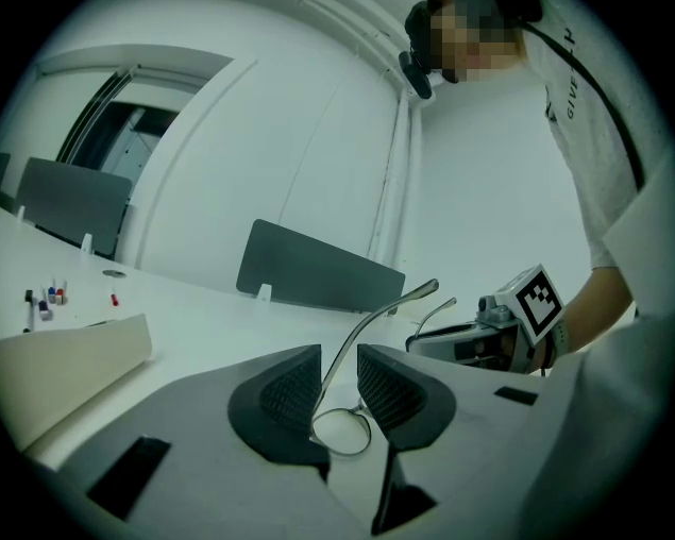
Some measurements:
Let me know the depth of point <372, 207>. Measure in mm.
~915 mm

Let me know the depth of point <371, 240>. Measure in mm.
~920 mm

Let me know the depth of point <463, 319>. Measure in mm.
~761 mm

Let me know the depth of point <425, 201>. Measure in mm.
~1057 mm

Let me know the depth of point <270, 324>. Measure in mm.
~343 mm

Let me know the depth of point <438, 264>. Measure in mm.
~926 mm

